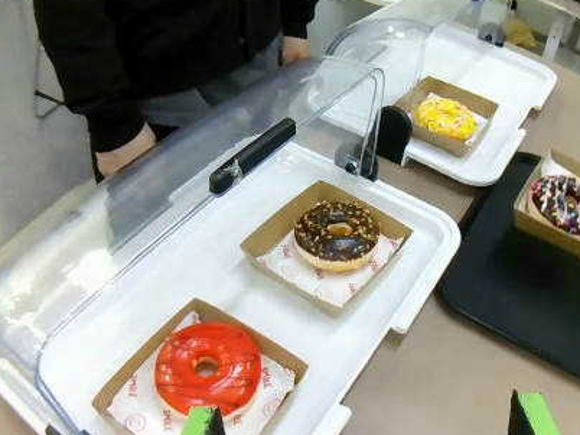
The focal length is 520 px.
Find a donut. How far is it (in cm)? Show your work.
Location: (222, 349)
Edge pixels: (156, 366), (261, 370)
Span in pixels = √((261 - 156)² + (370 - 366)²) = 105 px
True span ≈ 9.2 cm
Distance from the camera = focal length · true span / span in pixels = 520 · 9.2 / 105 = 45.6 cm
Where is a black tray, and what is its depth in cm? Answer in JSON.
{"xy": [579, 315], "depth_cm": 56.2}
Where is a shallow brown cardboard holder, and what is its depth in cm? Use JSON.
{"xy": [273, 230], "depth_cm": 55.9}
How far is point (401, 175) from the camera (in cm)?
68.7
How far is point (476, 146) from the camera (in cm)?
74.8
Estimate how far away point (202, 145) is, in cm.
39.4
